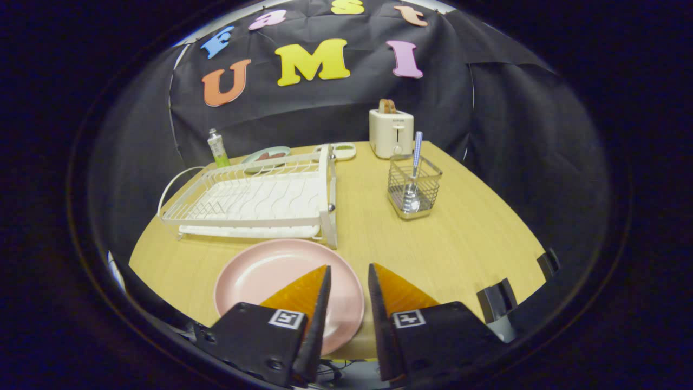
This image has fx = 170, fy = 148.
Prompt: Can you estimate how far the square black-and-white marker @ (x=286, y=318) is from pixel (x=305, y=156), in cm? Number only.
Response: 40.5

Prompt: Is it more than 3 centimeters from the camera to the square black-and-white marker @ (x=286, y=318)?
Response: Yes.

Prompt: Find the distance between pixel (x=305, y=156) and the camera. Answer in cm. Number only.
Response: 41.0

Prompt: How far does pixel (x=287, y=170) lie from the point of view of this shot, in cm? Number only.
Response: 53.2

